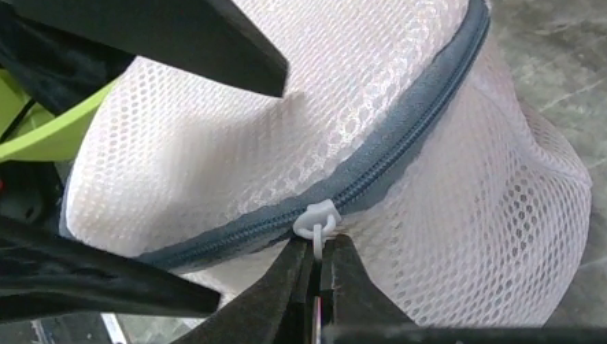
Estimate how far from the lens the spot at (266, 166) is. Approximately 14.1 centimeters.
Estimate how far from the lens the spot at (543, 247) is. Approximately 18.8 centimeters.
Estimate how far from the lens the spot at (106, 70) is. Approximately 40.8 centimeters.
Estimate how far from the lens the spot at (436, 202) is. Approximately 15.3 centimeters.
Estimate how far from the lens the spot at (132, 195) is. Approximately 16.1 centimeters.
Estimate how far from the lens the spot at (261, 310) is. Approximately 9.4 centimeters.
